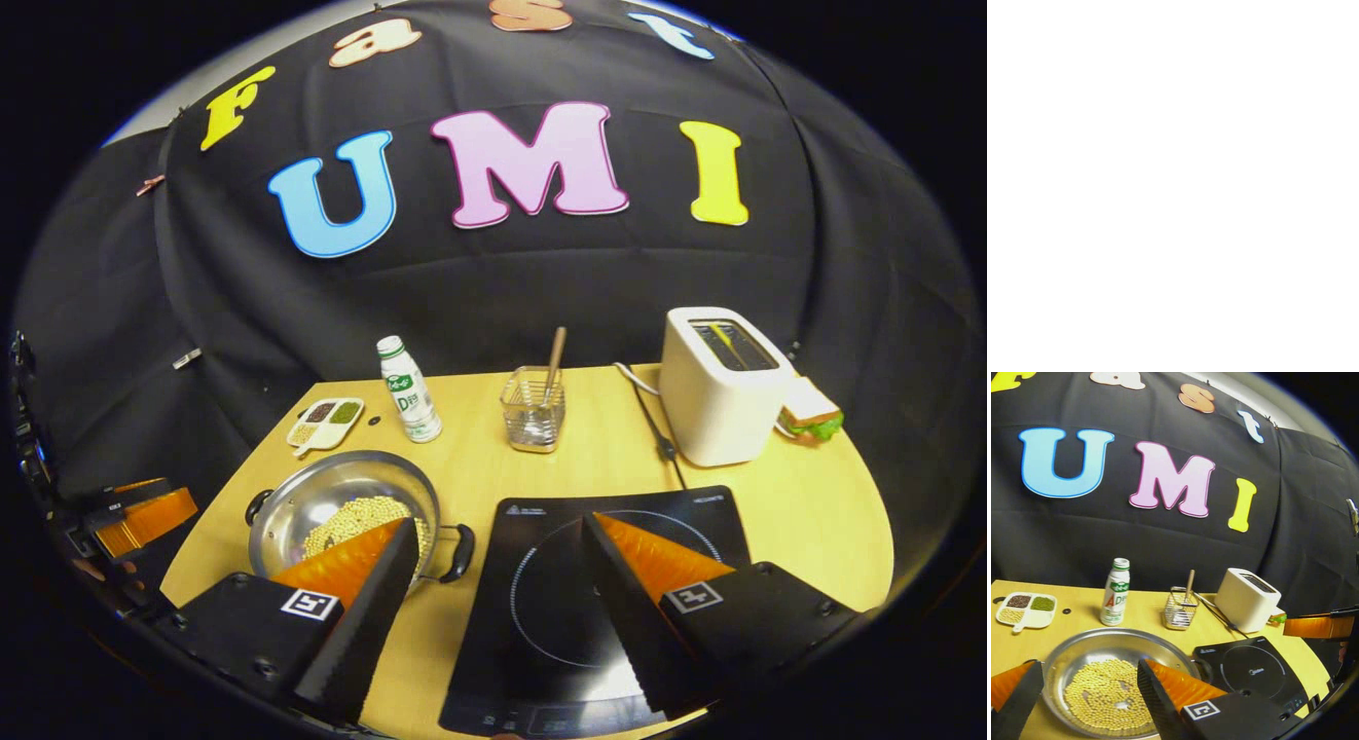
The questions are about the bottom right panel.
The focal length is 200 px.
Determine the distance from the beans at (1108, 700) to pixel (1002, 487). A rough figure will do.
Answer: Approximately 743 mm
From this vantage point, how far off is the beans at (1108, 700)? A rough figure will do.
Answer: Approximately 249 mm
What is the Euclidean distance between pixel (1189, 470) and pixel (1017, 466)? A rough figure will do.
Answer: Approximately 630 mm
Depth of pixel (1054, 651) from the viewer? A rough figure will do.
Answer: Approximately 277 mm
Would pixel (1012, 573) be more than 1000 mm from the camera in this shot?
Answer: Nope
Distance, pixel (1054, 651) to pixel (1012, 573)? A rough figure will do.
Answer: Approximately 443 mm
